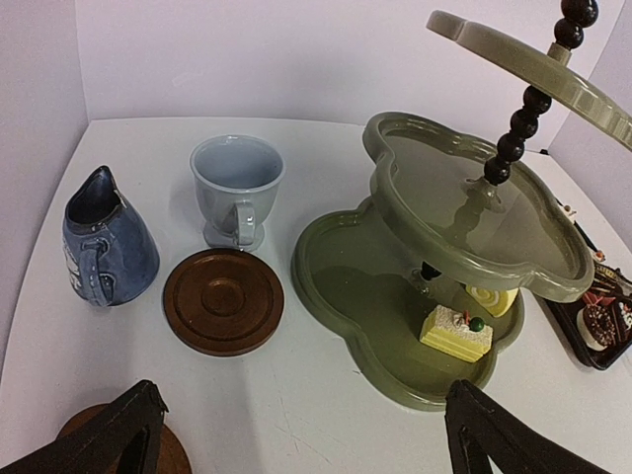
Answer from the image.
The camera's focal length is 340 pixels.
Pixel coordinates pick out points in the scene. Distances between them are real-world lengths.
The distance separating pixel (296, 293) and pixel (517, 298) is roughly 27.1 centimetres.
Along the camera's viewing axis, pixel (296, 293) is 32.0 centimetres out.
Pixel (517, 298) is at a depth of 35.0 centimetres.
